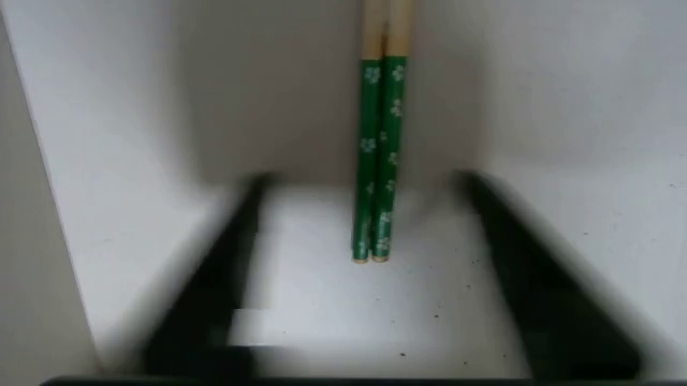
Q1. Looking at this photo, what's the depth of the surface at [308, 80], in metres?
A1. About 0.108 metres.

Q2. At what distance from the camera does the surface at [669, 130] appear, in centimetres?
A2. Close to 11.5 centimetres.

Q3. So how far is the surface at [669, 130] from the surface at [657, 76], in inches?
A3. I get 0.8 inches.

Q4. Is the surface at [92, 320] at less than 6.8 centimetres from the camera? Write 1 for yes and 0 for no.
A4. 0

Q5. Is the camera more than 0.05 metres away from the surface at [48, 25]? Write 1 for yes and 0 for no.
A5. 1

